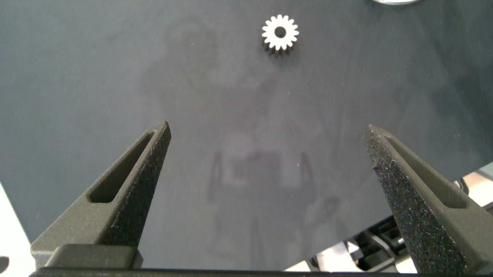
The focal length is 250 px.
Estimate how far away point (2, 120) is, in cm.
31.8
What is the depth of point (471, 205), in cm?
7.8
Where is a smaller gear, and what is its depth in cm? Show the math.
Pixel: (280, 34)
Opposite edges: (274, 17), (286, 50)
Apparent size = √((286 - 274)² + (50 - 17)²) = 35 px
Real size ≈ 4.3 cm
Distance = focal length × real size / apparent size = 250 × 4.3 / 35 = 30.7 cm
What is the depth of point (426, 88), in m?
0.314
